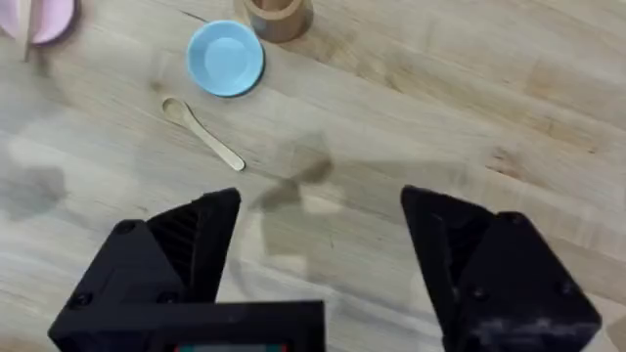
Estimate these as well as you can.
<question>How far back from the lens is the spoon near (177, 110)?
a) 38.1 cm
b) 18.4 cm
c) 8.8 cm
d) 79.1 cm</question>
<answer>a) 38.1 cm</answer>
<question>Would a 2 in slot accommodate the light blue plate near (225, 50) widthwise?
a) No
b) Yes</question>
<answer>a) No</answer>
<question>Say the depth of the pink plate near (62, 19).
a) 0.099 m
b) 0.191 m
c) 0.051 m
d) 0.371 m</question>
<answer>d) 0.371 m</answer>
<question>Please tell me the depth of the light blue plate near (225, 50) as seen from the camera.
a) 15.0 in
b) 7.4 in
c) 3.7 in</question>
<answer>a) 15.0 in</answer>
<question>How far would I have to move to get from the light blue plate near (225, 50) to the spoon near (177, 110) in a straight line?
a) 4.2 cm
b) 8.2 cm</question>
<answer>b) 8.2 cm</answer>
